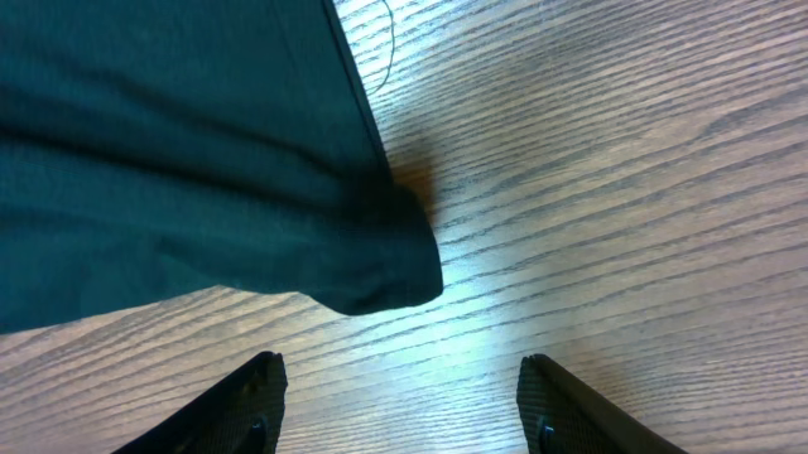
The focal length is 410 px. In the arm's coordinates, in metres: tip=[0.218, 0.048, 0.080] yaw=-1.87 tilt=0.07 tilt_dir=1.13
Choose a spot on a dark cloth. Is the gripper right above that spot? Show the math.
Dark cloth: at (195, 172)
Going straight down, the gripper lands at: (415, 226)
Gap right in the image ≈ -0.093 m
Gap up in the image ≈ 0.022 m
Image right, in the arm's axes = (cos(yaw), sin(yaw)) = (cos(-1.87), sin(-1.87)) = (-0.295, -0.956)
Image up, in the arm's axes = (-sin(yaw), cos(yaw)) = (0.956, -0.295)
Move = gap right · image right + gap up · image up = -0.093 · (-0.295, -0.956) + 0.022 · (0.956, -0.295) = (0.048, 0.082) m
New position = tip + move = (0.218, 0.048) + (0.048, 0.082) = (0.266, 0.130) m
Length of the move = √(0.048² + 0.082²) = 0.095 m
Lined up (within 0.02 m)? 0.095 ≥ 0.02, so no
